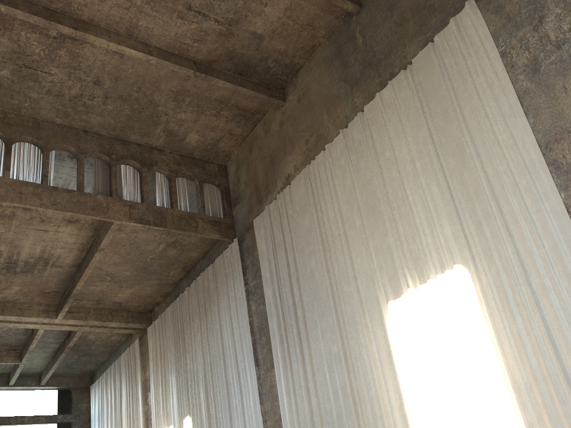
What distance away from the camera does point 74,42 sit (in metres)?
12.5

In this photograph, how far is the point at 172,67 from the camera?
13.1 metres

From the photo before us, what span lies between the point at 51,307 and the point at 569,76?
1767 centimetres

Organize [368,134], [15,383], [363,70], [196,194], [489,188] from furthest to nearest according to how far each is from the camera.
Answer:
[15,383], [196,194], [363,70], [368,134], [489,188]

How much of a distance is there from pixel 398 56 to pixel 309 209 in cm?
380

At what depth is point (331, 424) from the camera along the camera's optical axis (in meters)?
10.5

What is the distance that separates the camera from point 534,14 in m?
8.69

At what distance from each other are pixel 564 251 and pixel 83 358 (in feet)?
75.4

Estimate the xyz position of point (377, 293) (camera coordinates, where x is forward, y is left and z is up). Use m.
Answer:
(10.09, -1.79, -1.55)

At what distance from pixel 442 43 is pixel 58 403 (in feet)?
82.1

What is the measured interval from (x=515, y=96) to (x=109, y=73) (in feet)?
31.0

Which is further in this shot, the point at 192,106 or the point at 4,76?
the point at 192,106

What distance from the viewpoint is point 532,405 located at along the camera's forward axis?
7146mm

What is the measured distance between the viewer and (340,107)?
12578 mm

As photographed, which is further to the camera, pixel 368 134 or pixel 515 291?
pixel 368 134

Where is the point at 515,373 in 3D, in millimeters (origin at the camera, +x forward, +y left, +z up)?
(7464, -3358, -2324)

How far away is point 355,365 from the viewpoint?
10315 millimetres

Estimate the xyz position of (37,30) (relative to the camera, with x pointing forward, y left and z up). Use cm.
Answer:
(1211, 548, 402)

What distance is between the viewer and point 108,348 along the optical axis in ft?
78.7

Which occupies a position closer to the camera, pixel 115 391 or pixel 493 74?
pixel 493 74

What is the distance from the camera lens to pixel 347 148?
1176 cm

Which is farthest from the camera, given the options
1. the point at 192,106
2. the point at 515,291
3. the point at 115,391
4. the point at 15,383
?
the point at 15,383

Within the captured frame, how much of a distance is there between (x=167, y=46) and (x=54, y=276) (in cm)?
878
